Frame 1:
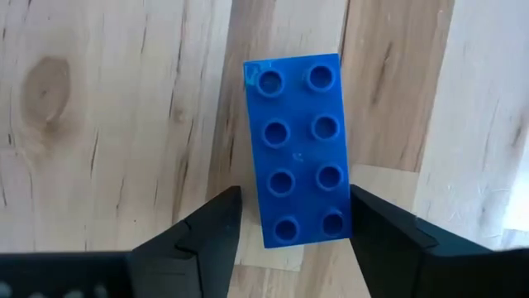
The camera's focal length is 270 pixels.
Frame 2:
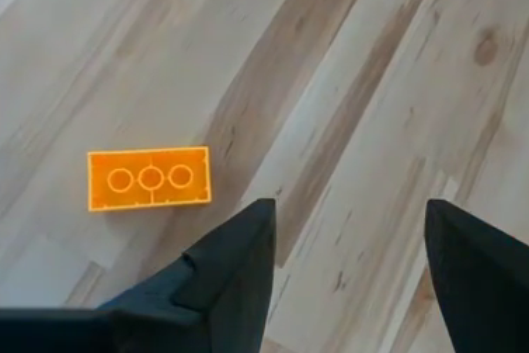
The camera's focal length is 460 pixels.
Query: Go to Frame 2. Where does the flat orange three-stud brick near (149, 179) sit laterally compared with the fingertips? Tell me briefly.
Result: 4.0 inches left.
